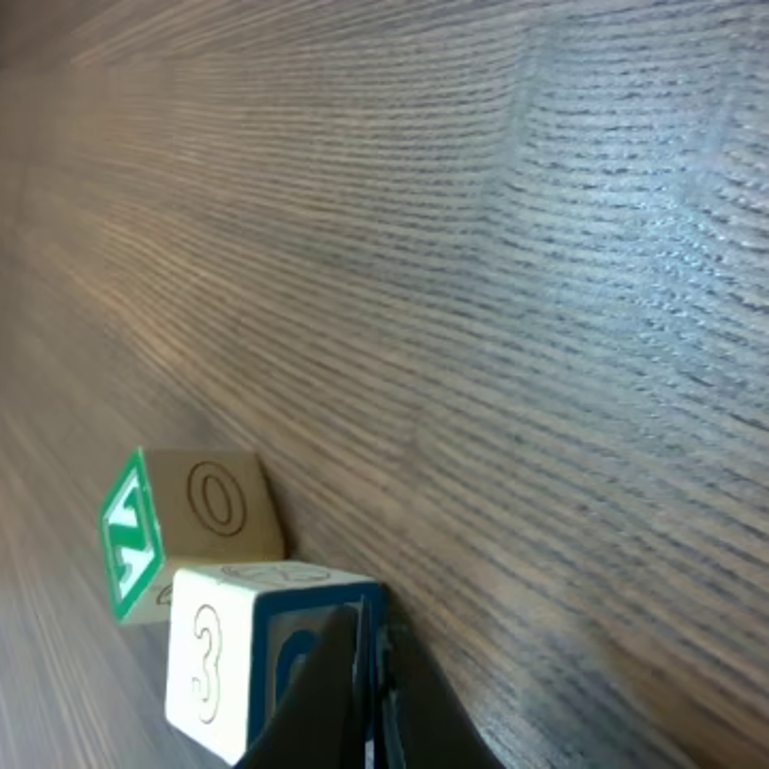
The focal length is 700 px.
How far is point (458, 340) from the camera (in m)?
0.12
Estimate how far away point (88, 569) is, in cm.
25.1
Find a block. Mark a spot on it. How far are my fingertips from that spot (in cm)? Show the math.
Where the fingertips would meet: pixel (369, 637), depth ≈ 9.5 cm
Block: pixel (186, 515), depth ≈ 14.6 cm
Ahead = object depth - fingertip depth = 14.6 - 9.5 = 5.1 cm
Right of the fingertips ≈ -3.9 cm
Down from the fingertips ≈ -0.7 cm
Distance = √(ahead² + right² + down²) = √(5.1² + (-3.9)² + (-0.7)²) = 6.5 cm
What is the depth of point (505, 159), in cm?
11.8
